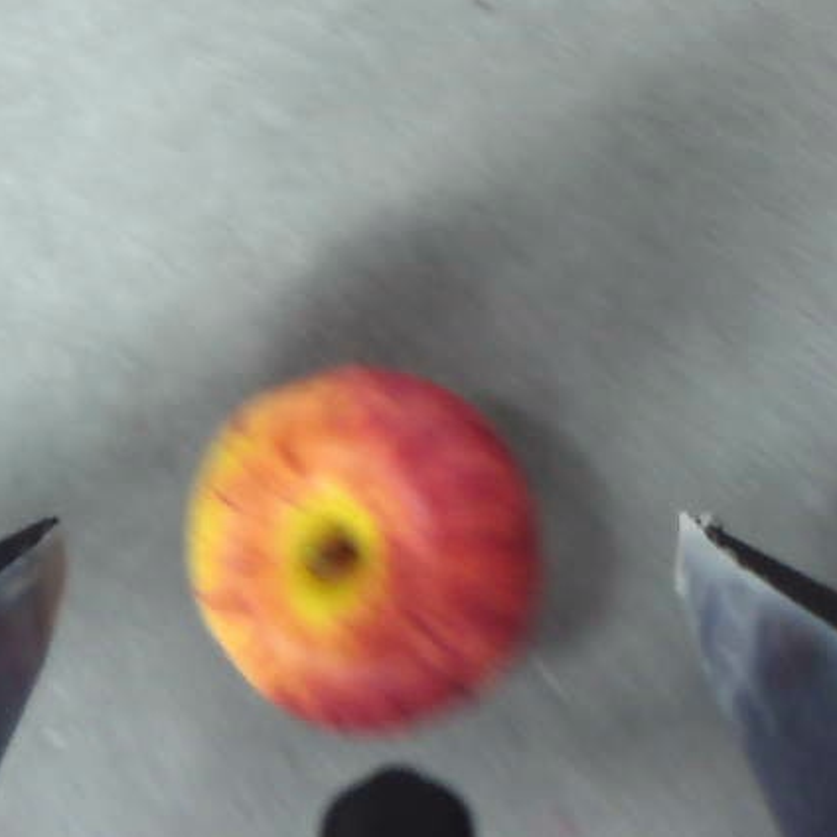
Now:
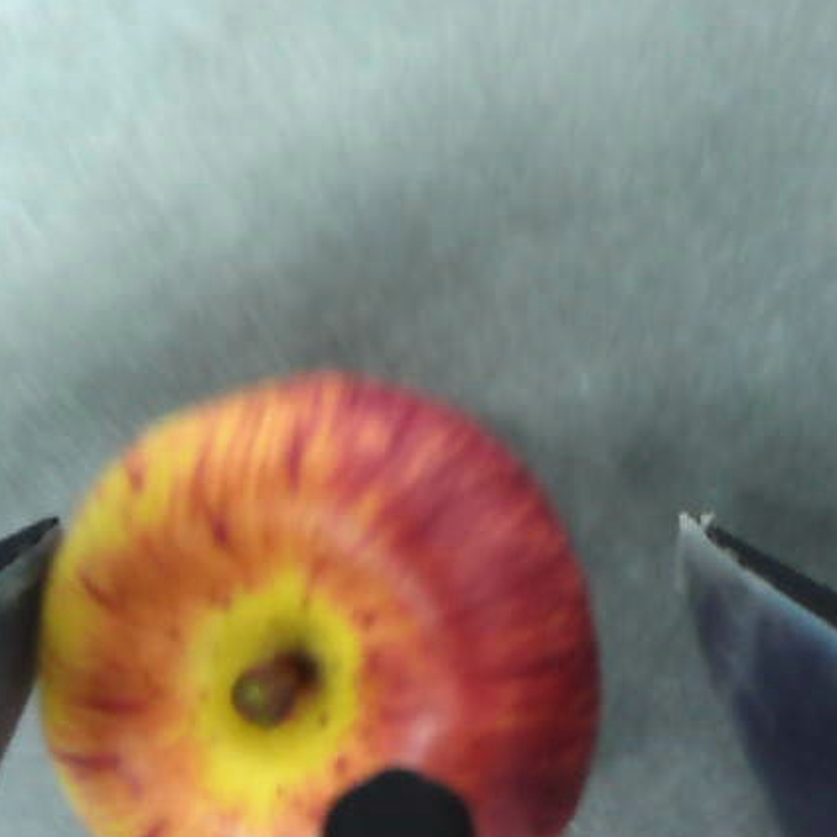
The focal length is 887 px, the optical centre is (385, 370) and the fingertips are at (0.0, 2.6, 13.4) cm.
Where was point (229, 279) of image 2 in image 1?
[302, 303]
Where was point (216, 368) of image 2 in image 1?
[296, 368]
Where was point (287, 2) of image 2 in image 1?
[338, 93]
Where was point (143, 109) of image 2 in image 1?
[237, 179]
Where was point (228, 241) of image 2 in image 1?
[300, 275]
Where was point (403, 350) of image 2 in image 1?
[432, 354]
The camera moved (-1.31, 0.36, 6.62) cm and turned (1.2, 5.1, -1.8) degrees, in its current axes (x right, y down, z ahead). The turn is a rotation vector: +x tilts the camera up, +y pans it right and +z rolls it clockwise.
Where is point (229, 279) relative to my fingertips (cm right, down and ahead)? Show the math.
Same point in image 1: (302, 303)
Lens distortion: small
Without the rotation = (302, 303) rotated by (-1.2, -5.1, 1.8) degrees = (224, 317)
Parallax in y = 317 - 279 = 38 px
Pixels from centre = 317 - 370 = -53 px
Depth = (focal length · move down - pixels from centre · move ahead) / parallax = (887 · 0.36 - (-53) · 6.62) / 38 = (319.32 - (-350.86)) / 38 = 670.18 / 38 = 17.6 cm
Right of the camera = (x - centre x) · depth / focal length = (229 - 385) · 17.6 / 887 = -3.1 cm
Down from the camera = (y - centre y) · depth / focal length = (279 - 370) · 17.6 / 887 = -1.8 cm
From the fingertips = (right, down, depth) - fingertips = (-3.1, -1.8, 17.6) - (0.0, 2.6, 13.4) = (-3.1, -4.4, 4.2) cm
Would closing now pinch that exact spot? no
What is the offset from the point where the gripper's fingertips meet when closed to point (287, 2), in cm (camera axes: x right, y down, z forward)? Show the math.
Same point in image 1: (338, 93)
Lens distortion: small
Without the rotation = (338, 93) rotated by (-1.2, -5.1, 1.8) degrees = (267, 108)
Parallax in y = 108 - 2 = 106 px
Pixels from centre = 108 - 370 = -262 px
Depth = (focal length · move down - pixels from centre · move ahead) / parallax = (887 · 0.36 - (-262) · 6.62) / 106 = (319.32 - (-1734.44)) / 106 = 2053.76 / 106 = 19.4 cm
Right of the camera = (x - centre x) · depth / focal length = (287 - 385) · 19.4 / 887 = -2.1 cm
Down from the camera = (y - centre y) · depth / focal length = (2 - 370) · 19.4 / 887 = -8.0 cm
From the fingertips = (right, down, depth) - fingertips = (-2.1, -8.0, 19.4) - (0.0, 2.6, 13.4) = (-2.1, -10.6, 6.0) cm
Would closing now pinch that exact spot? no
